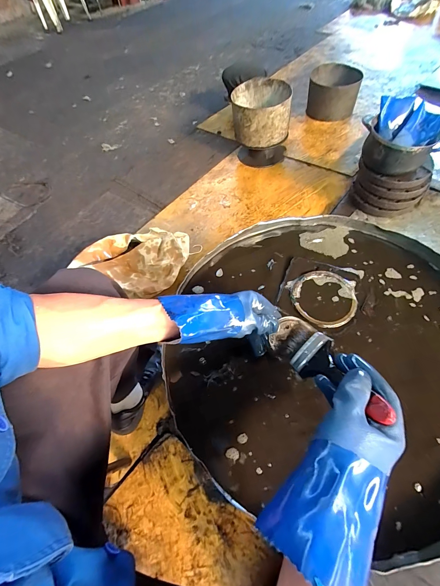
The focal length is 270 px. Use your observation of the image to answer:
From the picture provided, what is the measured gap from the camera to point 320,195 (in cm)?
127.4

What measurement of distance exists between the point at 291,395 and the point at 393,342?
20.3 centimetres

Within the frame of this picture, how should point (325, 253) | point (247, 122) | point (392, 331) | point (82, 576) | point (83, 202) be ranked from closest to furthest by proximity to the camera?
1. point (82, 576)
2. point (392, 331)
3. point (325, 253)
4. point (247, 122)
5. point (83, 202)

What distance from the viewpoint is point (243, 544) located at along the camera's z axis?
0.641 m

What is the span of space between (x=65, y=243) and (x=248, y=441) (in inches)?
47.93

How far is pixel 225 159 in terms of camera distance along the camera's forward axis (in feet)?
4.908

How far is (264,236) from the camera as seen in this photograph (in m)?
0.651

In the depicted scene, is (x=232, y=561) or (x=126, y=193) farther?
(x=126, y=193)

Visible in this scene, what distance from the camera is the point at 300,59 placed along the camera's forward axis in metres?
2.213

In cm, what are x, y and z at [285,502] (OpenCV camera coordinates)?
(6.0, 19.4, 25.1)

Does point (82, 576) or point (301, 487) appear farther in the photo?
point (82, 576)

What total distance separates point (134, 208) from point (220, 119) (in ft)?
2.940

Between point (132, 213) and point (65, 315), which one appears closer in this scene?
point (65, 315)

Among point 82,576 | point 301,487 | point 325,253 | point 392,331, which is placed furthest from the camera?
point 325,253

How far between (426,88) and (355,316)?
2235 millimetres

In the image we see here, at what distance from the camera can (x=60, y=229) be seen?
1.290 m

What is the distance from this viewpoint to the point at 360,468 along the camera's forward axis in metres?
0.255

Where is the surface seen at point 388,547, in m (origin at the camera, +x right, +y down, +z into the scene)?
(0.204, 0.309, 0.329)

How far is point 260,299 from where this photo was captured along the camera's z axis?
0.448m

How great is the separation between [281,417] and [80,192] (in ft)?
5.031

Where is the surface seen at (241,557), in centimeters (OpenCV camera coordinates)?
(5.0, 61.6, 63.2)

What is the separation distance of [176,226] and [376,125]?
0.881 m

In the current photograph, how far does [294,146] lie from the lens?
151.5 cm
